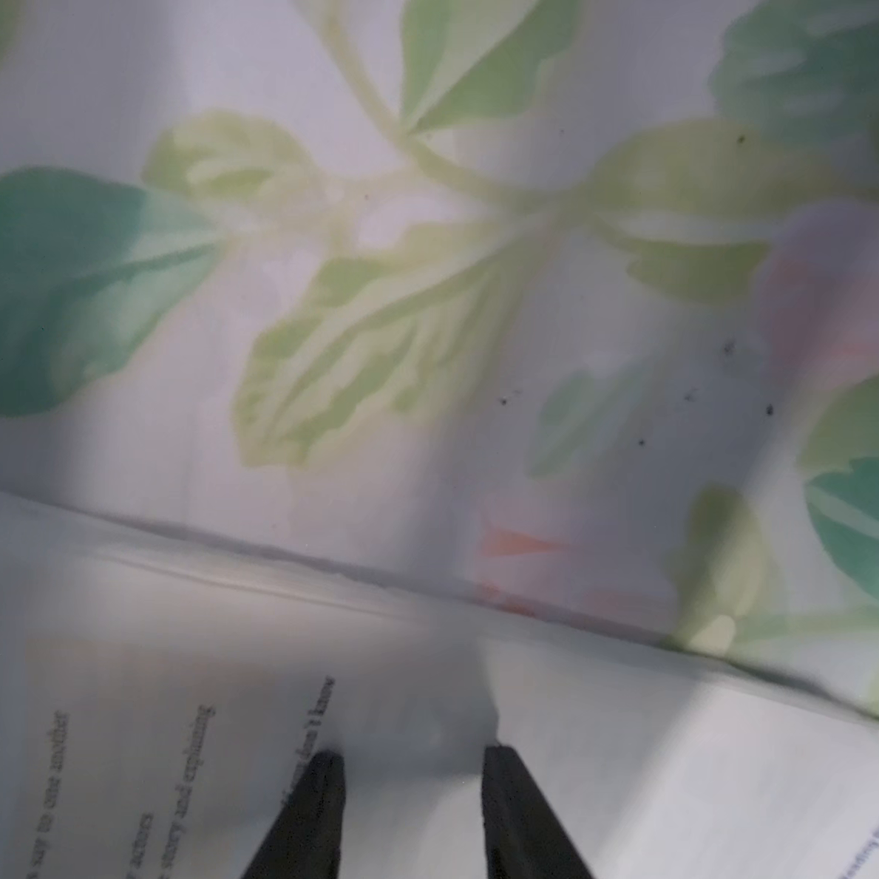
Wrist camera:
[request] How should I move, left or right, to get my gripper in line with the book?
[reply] left
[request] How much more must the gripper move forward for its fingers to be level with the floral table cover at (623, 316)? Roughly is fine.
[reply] 1 inch
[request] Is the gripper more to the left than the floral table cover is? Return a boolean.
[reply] true
